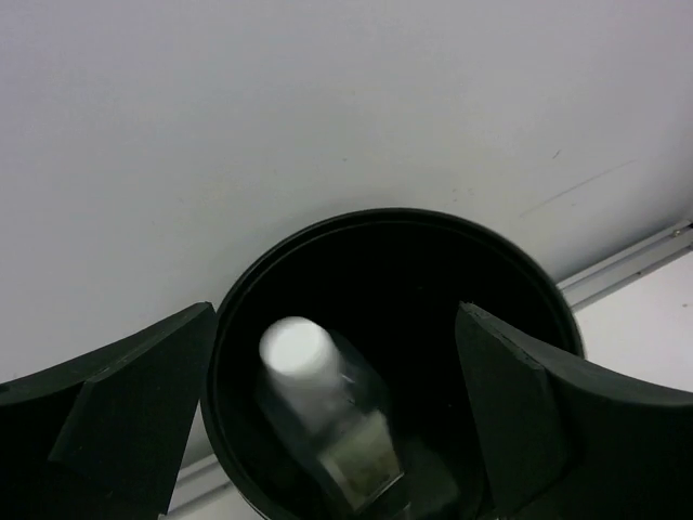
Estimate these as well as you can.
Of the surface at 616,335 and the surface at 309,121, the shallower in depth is the surface at 309,121.
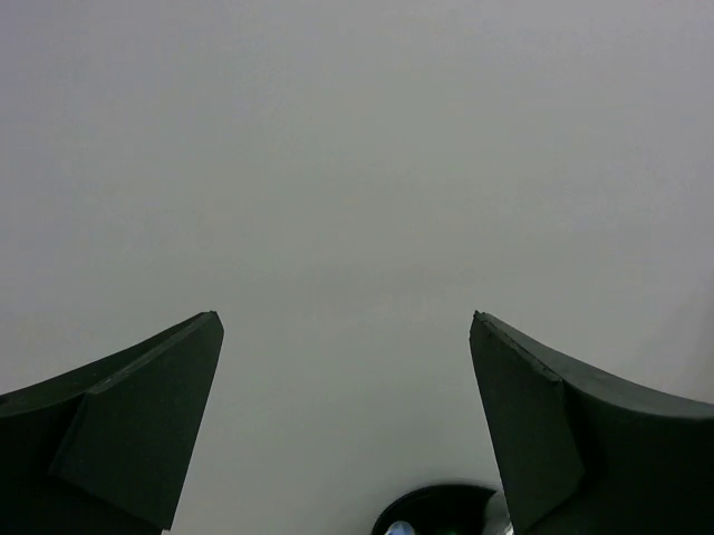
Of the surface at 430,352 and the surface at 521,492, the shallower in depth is the surface at 521,492.
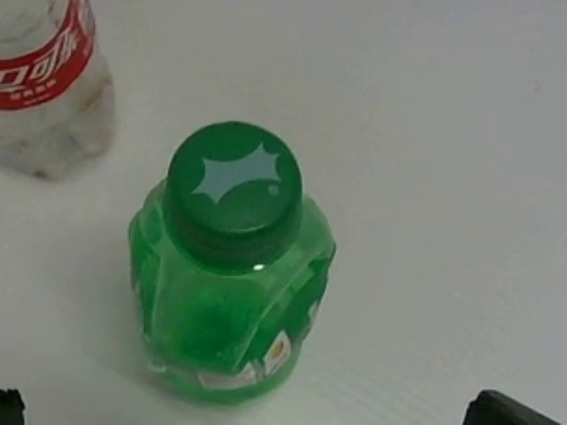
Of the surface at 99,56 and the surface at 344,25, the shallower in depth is the surface at 99,56.
